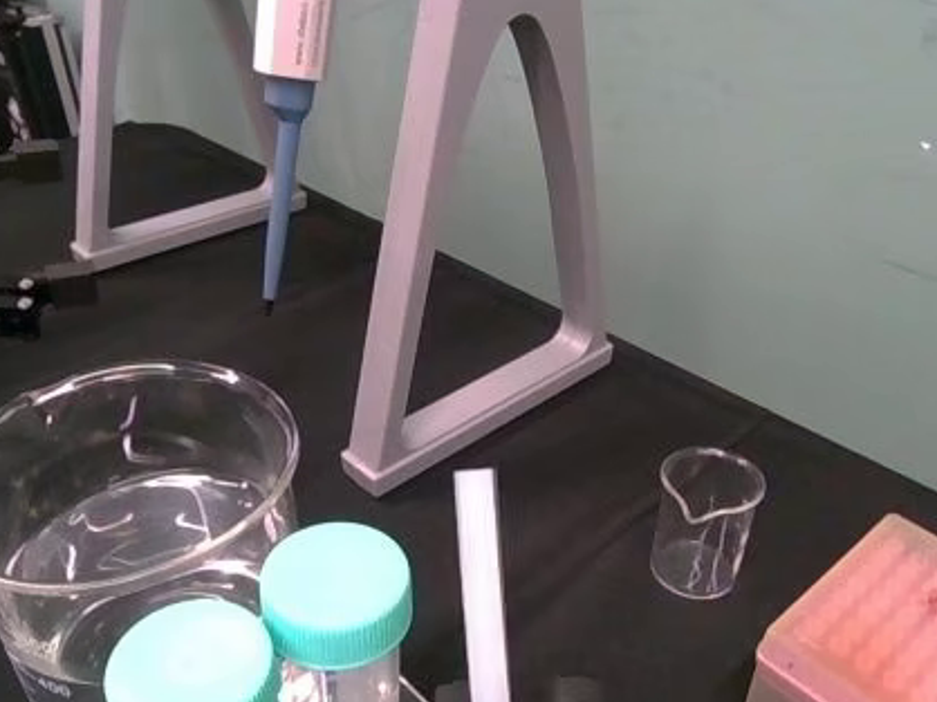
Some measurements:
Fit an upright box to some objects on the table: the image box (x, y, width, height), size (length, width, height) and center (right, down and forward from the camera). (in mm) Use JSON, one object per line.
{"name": "small glass beaker", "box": [650, 449, 117, 150], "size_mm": [38, 37, 49], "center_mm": [93, 70, 350]}

